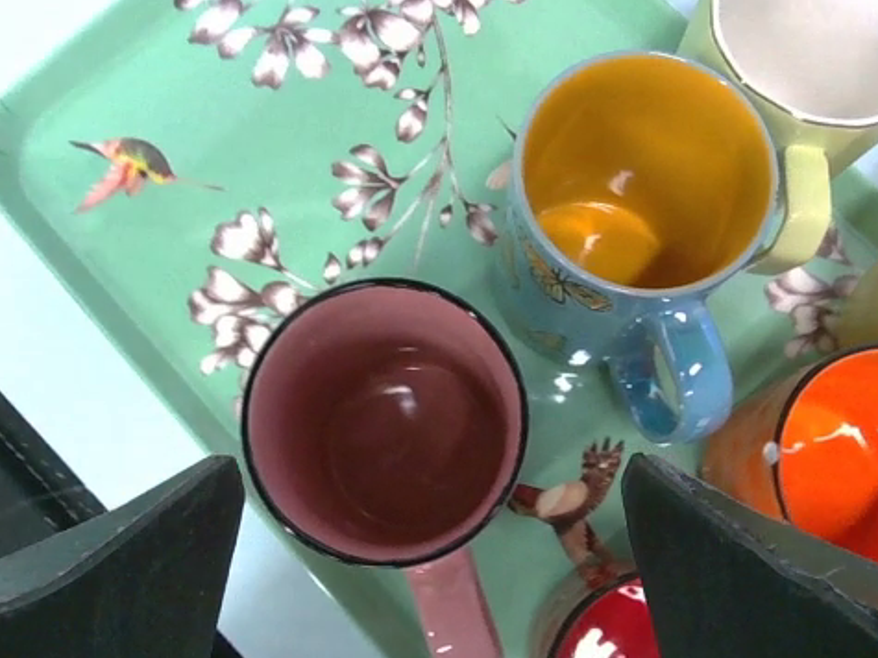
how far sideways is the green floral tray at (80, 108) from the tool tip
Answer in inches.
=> left by 7.2 inches
